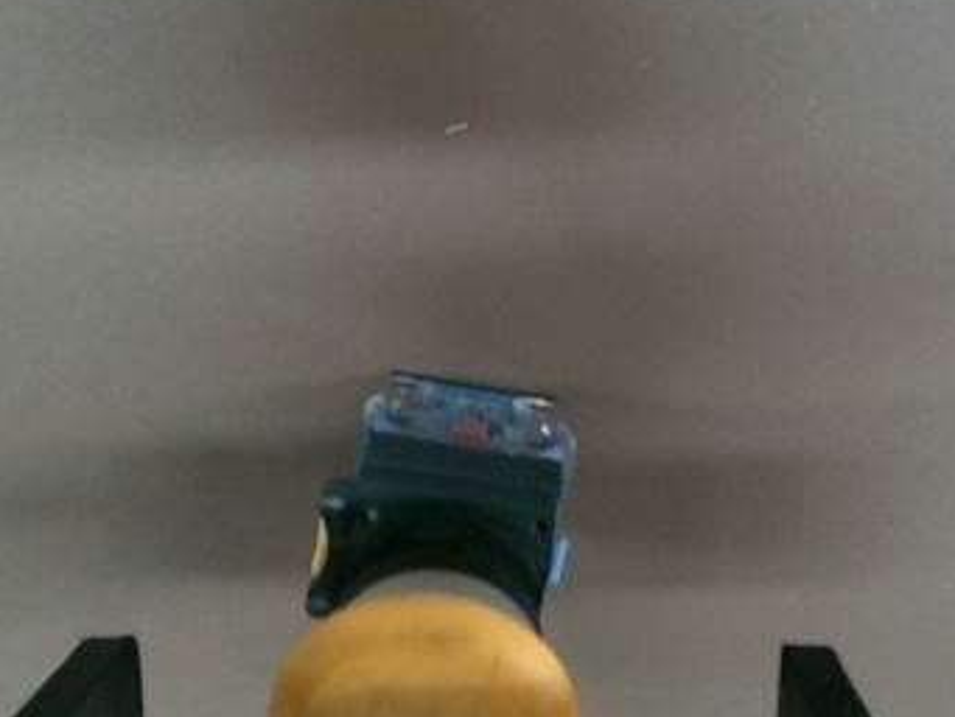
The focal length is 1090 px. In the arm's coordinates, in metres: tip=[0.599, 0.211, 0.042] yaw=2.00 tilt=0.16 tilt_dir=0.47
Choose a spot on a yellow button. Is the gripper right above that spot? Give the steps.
Yellow button: at (427, 709)
Where the gripper would land: (470, 673)
Error right in the image ≈ -0.004 m
Error up in the image ≈ 0.017 m (measured in the arm's xy plane; from this camera angle, the point appears below the landing spot)
Image right, in the arm's axes = (cos(yaw), sin(yaw)) = (cos(2.00), sin(2.00)) = (-0.416, 0.909)
Image up, in the arm's axes = (-sin(yaw), cos(yaw)) = (-0.909, -0.416)
Move = error right × image right + error up × image up = -0.004 × (-0.416, 0.909) + 0.017 × (-0.909, -0.416) = (-0.014, -0.011) m
Goal = tip + move = (0.599, 0.211) + (-0.014, -0.011) = (0.585, 0.200) m
Length of the move = √((-0.014)² + (-0.011)²) = 0.018 m
Lined up (within 0.02 m)? 0.018 < 0.02, so yes
